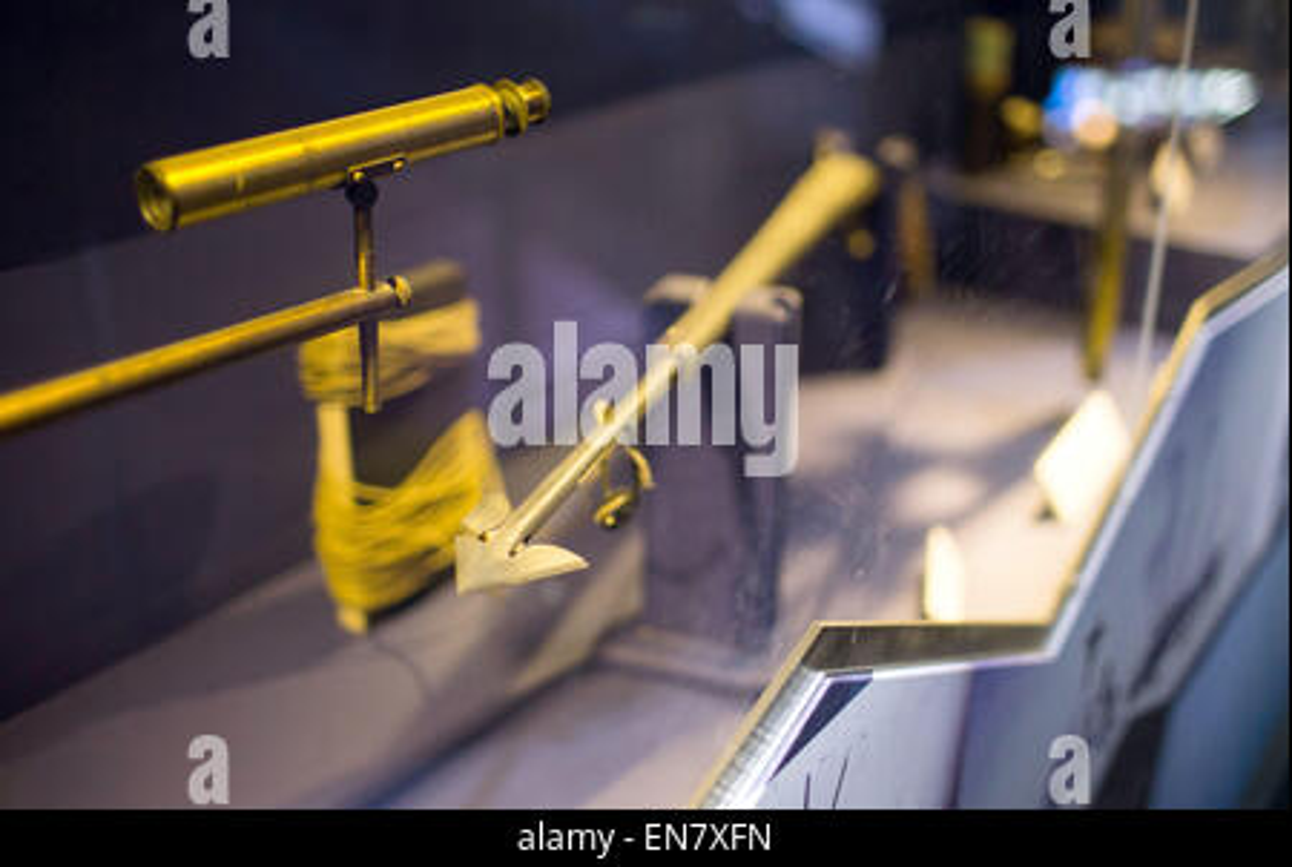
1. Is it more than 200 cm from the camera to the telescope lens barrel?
no
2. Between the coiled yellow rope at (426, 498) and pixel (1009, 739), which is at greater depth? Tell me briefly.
It would be pixel (1009, 739).
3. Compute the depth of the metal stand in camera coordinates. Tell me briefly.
Roughly 174 cm.
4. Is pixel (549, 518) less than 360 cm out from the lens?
yes
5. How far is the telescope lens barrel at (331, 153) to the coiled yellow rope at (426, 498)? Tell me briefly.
I'd say 41 cm.
